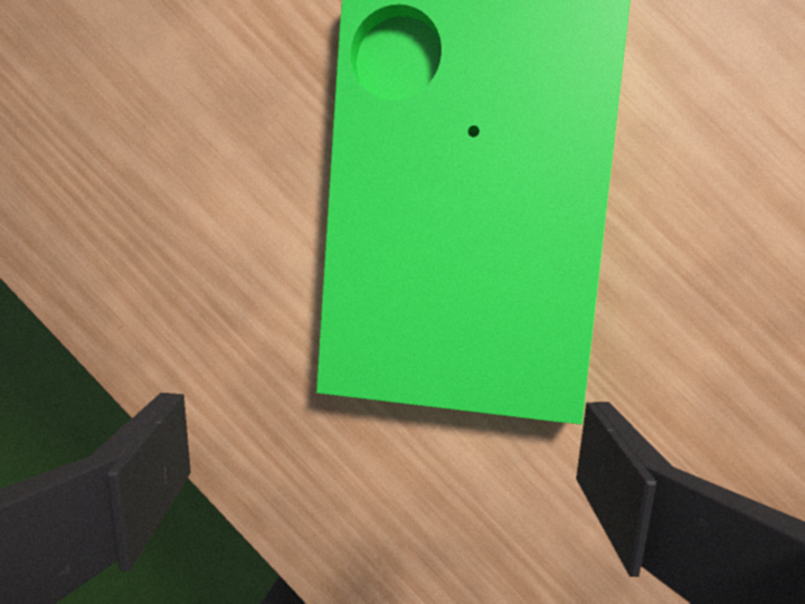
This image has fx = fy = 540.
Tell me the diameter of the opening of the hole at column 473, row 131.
Approximately 0.2 inches.
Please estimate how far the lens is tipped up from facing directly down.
Approximately 10°.
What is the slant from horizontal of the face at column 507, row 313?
Approximately 0°.
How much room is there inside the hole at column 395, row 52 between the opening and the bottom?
Approximately 0.5 inches.
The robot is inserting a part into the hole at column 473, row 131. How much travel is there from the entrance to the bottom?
Approximately 0.4 inches.
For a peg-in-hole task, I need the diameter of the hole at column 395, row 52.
Approximately 1.8 inches.
